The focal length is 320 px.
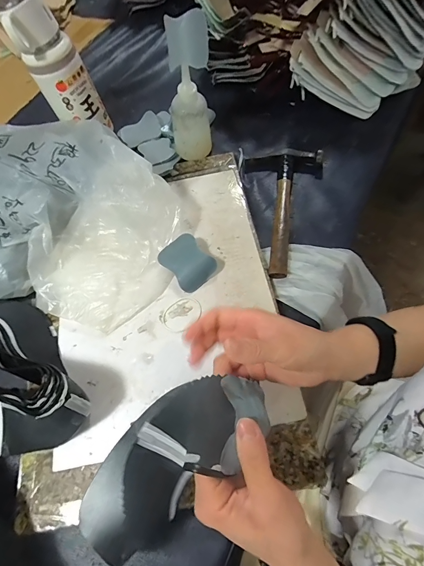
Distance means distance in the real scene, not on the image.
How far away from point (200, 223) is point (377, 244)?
1013 mm

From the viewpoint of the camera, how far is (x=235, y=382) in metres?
0.257

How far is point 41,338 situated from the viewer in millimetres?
408

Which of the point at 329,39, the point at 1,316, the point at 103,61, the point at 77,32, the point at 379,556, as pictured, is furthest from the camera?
the point at 77,32

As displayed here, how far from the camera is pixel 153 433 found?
28.7cm

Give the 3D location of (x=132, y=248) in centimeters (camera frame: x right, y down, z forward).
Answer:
(-11.3, -4.9, 45.0)

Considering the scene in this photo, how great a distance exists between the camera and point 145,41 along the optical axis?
71.0cm

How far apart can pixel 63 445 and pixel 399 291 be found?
4.214 feet

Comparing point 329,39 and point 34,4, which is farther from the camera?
point 329,39

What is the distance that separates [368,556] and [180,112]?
0.552 metres

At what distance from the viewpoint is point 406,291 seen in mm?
1249

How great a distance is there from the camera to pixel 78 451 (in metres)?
0.357

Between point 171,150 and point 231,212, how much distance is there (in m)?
0.180

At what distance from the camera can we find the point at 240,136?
22.46 inches

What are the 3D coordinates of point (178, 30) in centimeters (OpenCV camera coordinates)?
(-4.3, -32.0, 40.8)

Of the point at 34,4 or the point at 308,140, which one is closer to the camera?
the point at 34,4

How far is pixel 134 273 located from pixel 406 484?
36.9 cm

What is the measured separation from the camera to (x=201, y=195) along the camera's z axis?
0.507 m

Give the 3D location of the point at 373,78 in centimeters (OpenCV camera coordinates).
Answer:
(26.1, -33.0, 52.0)

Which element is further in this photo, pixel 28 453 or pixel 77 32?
pixel 77 32

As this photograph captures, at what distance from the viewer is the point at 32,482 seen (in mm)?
346

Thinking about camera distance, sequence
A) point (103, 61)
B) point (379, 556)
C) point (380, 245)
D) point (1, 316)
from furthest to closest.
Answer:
point (380, 245), point (103, 61), point (1, 316), point (379, 556)

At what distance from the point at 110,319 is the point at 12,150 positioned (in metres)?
0.296
